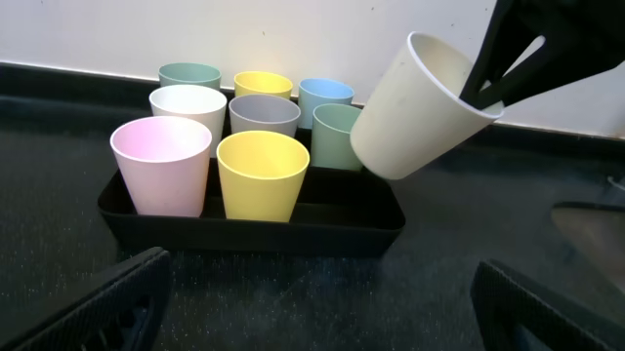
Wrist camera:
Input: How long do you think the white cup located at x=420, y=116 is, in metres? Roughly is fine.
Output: 0.10 metres
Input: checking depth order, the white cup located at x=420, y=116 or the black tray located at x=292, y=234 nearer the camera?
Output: The white cup
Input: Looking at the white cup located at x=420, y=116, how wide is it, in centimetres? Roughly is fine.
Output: 7 centimetres
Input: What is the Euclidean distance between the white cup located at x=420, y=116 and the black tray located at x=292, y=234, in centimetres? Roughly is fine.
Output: 14 centimetres
